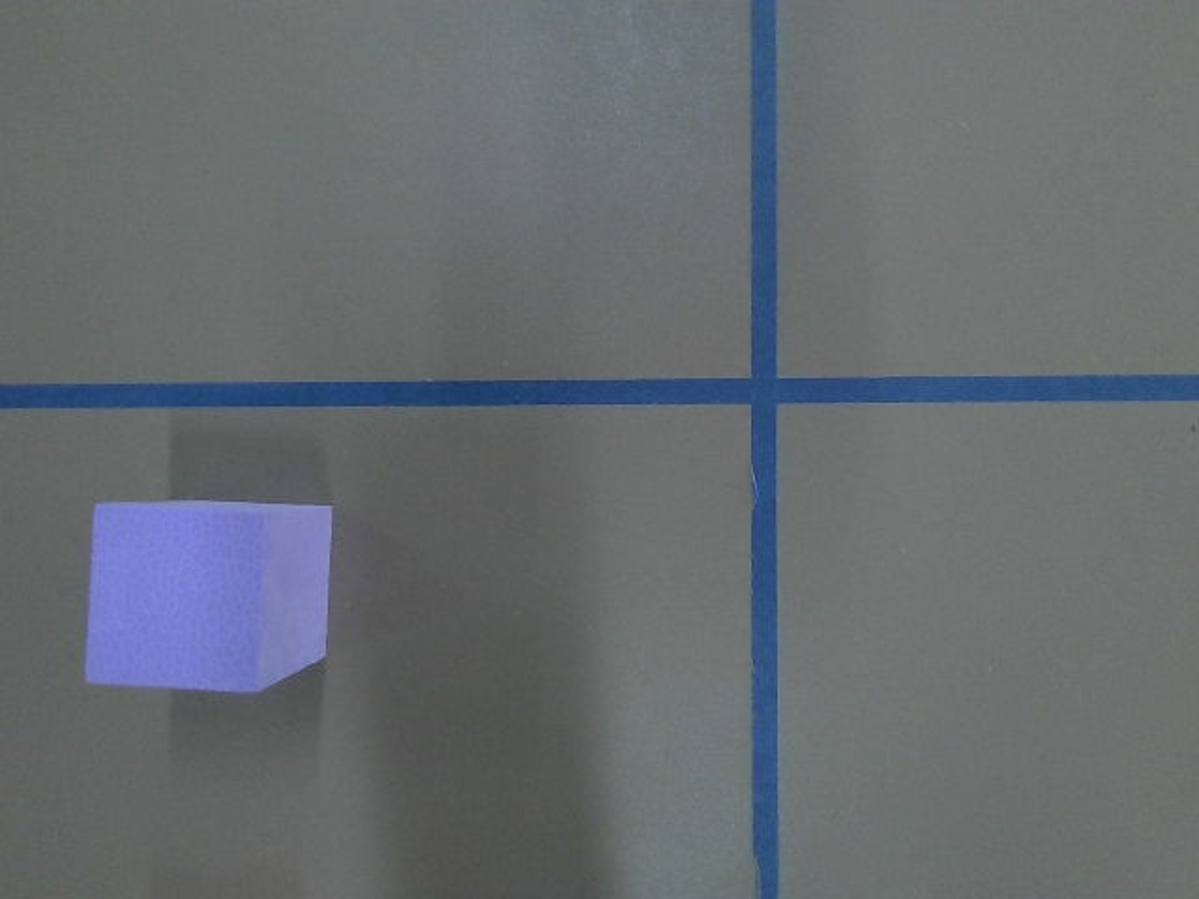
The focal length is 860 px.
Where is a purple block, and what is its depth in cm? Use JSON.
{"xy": [207, 594], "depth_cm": 28.9}
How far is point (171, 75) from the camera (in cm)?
35.6
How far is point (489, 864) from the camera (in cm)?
34.3
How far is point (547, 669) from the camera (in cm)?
34.3
